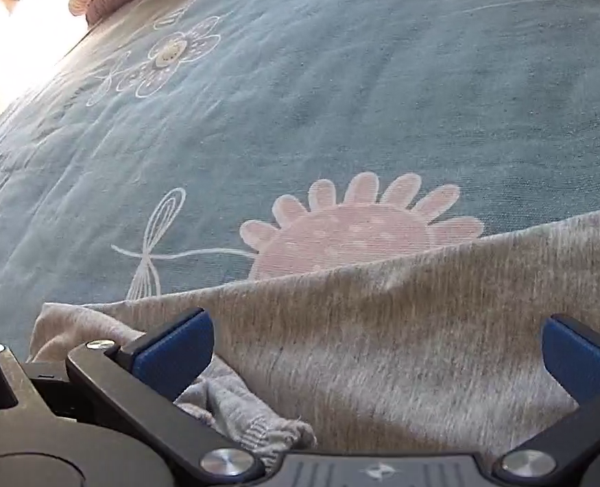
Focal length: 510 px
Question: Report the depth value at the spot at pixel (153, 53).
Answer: The range from the camera to the spot at pixel (153, 53) is 662 mm.

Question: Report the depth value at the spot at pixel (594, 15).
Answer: The range from the camera to the spot at pixel (594, 15) is 274 mm.

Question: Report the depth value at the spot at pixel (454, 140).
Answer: The range from the camera to the spot at pixel (454, 140) is 267 mm.

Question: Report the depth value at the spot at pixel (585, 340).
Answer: The range from the camera to the spot at pixel (585, 340) is 103 mm.

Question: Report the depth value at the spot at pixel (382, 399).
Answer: The range from the camera to the spot at pixel (382, 399) is 176 mm.

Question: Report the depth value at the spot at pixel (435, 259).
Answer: The range from the camera to the spot at pixel (435, 259) is 193 mm.

